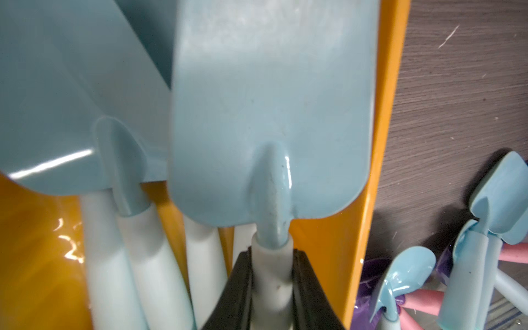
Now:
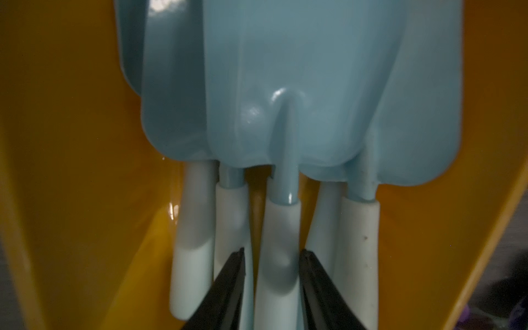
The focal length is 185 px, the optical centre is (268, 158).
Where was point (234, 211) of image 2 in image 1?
[137, 241]
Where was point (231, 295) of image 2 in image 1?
on the gripper
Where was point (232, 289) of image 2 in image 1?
on the gripper
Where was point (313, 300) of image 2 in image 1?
on the gripper
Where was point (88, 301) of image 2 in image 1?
out of view
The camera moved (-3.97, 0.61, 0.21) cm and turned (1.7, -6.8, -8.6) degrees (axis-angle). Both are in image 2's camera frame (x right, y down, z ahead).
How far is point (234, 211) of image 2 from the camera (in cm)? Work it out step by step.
Same point in image 1: (137, 241)
Lens distortion: small
With the camera's turn undone = (137, 241) rotated by (-1.7, 6.8, 8.6) degrees = (156, 223)
Parallax in x = 156 - 234 = -78 px
Pixels from centre = 156 - 268 = -112 px
Depth = (focal length * move right - pixels from centre * move ahead) / parallax = (185 * (-3.97) - (-112) * 0.21) / (-78) = (-734.45 - (-23.52)) / (-78) = -710.93 / (-78) = 9.1 cm
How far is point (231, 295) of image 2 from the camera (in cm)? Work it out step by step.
Same point in image 1: it moves with the camera, so can't triangulate
Depth: about 7.3 cm
